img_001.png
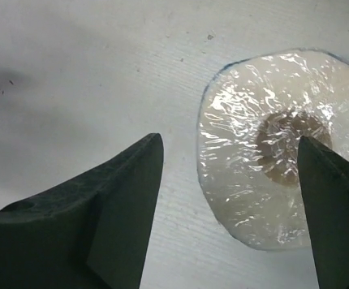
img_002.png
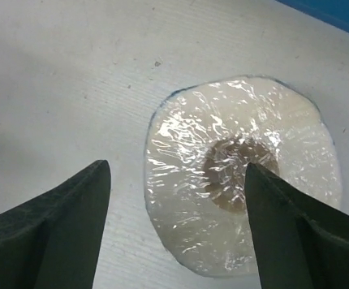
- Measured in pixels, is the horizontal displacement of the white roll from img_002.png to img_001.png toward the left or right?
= right
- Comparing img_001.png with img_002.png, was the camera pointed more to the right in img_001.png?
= no
